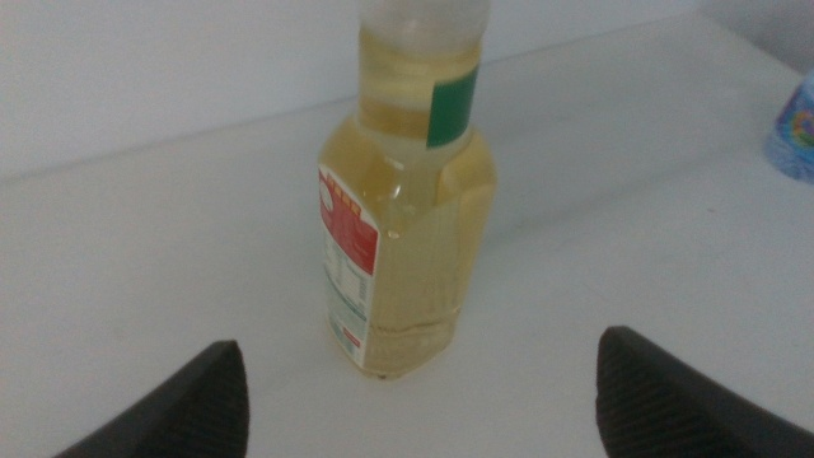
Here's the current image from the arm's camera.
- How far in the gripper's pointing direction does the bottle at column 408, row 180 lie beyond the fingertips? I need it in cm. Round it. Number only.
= 10
